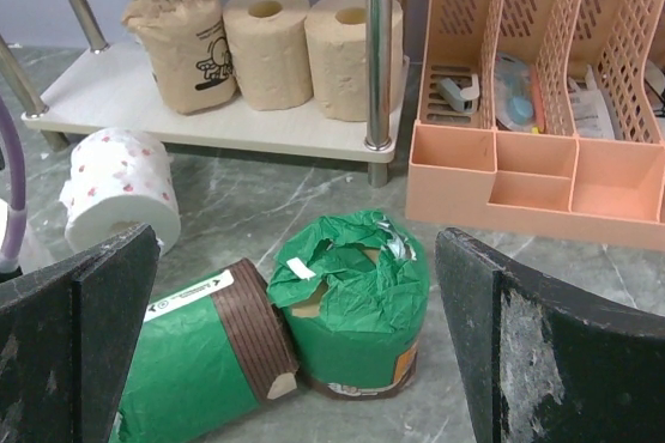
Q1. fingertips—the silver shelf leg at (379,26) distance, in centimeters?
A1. The distance from the fingertips to the silver shelf leg at (379,26) is 31.7 cm.

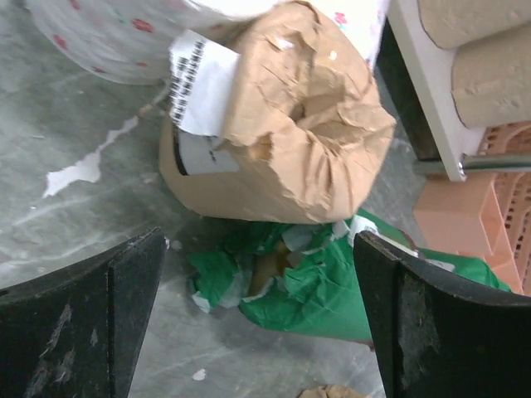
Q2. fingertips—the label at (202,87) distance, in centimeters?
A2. The distance from the fingertips to the label at (202,87) is 6.9 cm.

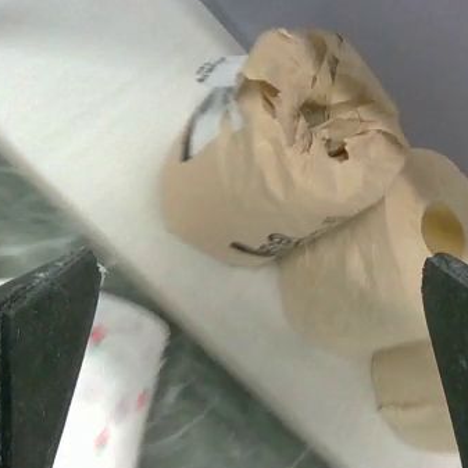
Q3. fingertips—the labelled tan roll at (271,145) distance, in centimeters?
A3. The distance from the fingertips to the labelled tan roll at (271,145) is 12.1 cm.

